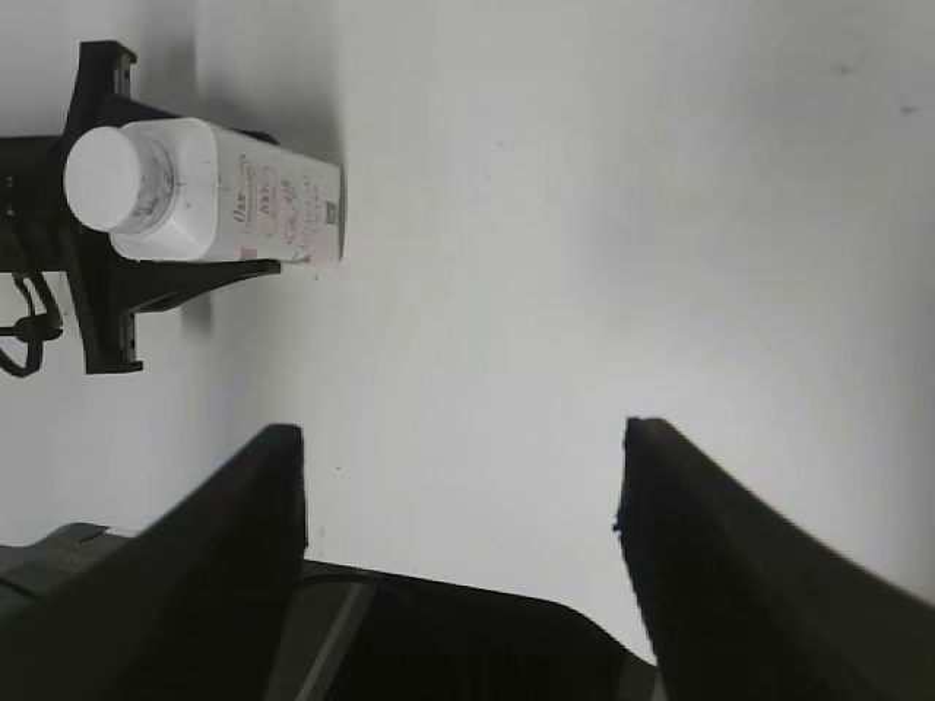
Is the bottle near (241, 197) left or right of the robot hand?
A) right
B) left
B

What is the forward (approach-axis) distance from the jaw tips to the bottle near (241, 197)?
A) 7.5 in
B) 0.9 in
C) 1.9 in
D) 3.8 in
A

